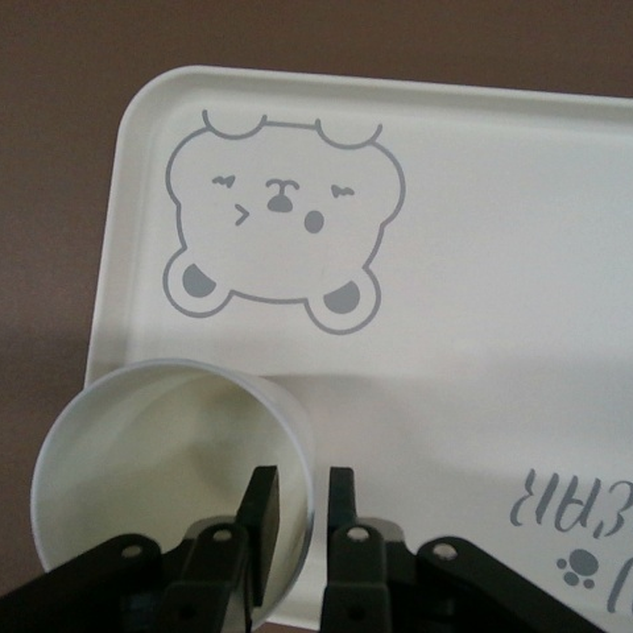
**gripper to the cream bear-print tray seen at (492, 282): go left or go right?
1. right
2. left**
1

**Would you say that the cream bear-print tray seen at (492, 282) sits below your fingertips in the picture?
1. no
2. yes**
1

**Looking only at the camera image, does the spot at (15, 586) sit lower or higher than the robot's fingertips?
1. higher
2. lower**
2

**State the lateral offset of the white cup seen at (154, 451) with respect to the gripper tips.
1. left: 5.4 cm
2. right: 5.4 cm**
1

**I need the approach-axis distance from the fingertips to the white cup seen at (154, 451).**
2.0 cm

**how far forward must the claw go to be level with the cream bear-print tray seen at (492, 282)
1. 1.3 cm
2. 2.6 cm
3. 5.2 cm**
3

